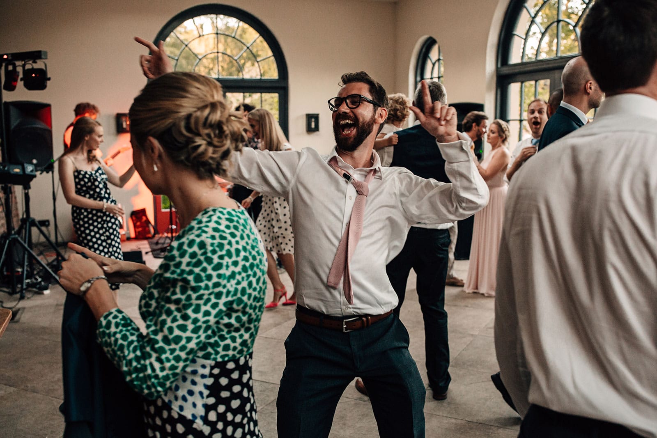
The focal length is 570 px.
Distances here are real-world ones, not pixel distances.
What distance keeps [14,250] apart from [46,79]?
1.80m

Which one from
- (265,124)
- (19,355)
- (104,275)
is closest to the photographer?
(104,275)

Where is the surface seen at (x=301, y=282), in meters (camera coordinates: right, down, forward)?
(-0.09, 0.22, 1.94)

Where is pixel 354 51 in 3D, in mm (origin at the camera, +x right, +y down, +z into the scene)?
(442, -2846, 9672)

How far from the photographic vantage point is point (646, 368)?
99 cm

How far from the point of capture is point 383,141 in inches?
126

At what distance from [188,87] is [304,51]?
27.9 feet

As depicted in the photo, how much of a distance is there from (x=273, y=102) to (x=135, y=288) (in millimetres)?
4712

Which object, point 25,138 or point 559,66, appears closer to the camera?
point 25,138

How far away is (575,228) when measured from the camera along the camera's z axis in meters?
1.05

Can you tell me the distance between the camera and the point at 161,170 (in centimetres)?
126

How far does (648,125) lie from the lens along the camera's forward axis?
99cm

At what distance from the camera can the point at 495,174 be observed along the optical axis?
5.15 meters

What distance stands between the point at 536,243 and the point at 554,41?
21.9 feet

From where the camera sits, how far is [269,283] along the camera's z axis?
19.4 feet

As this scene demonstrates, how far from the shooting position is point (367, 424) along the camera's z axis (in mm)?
2787

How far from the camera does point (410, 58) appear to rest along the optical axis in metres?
9.36

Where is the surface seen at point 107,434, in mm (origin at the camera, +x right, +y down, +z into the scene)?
(-479, 467, 1238)

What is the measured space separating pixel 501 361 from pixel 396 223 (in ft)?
2.71

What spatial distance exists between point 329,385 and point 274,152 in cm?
83

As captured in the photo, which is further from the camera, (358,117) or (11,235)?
(11,235)

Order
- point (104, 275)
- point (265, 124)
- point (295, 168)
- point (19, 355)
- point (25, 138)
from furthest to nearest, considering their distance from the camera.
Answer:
point (25, 138) → point (265, 124) → point (19, 355) → point (295, 168) → point (104, 275)

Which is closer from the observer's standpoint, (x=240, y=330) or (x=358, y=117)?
(x=240, y=330)
